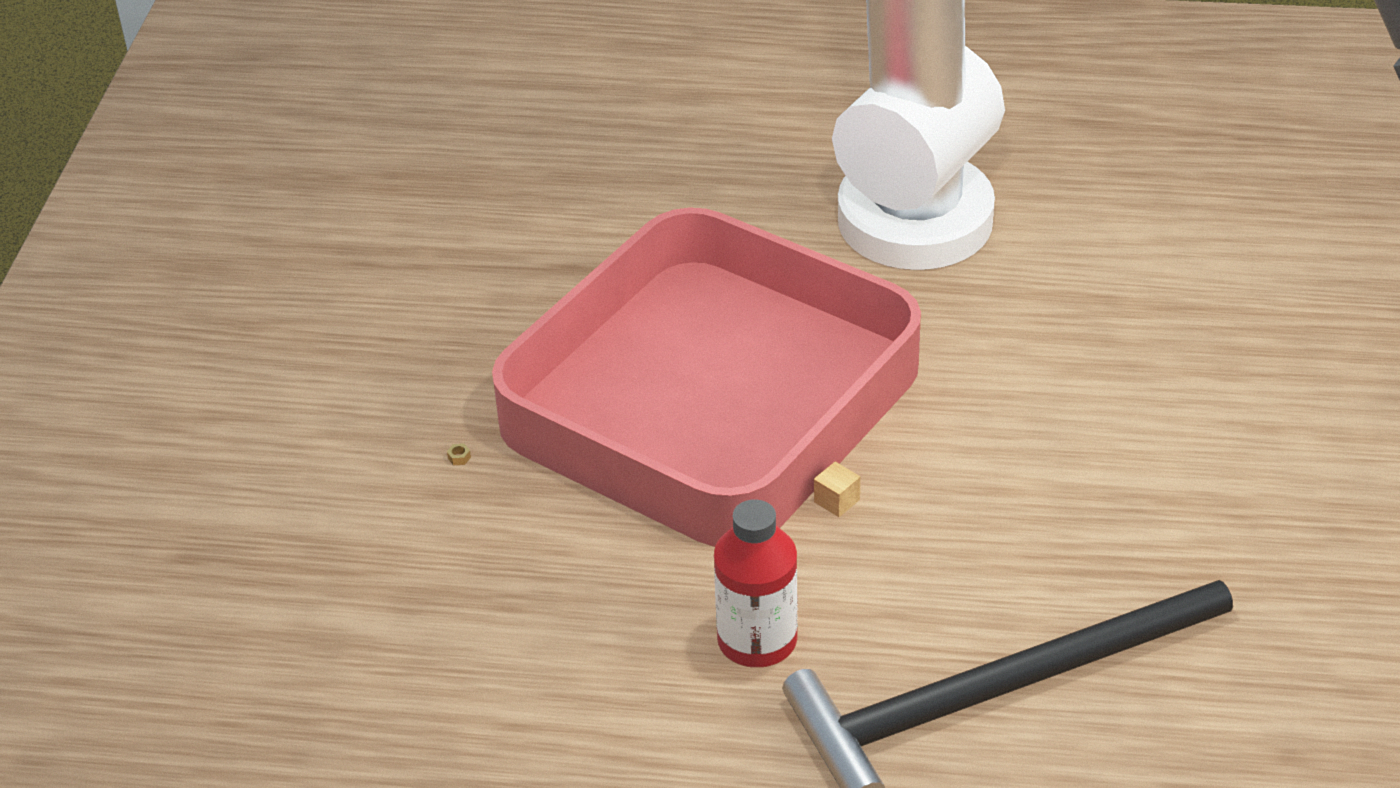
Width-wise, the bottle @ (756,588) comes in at 0.06 metres.
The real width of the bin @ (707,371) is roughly 0.27 metres.
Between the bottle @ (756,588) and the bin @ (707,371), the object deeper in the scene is the bin.
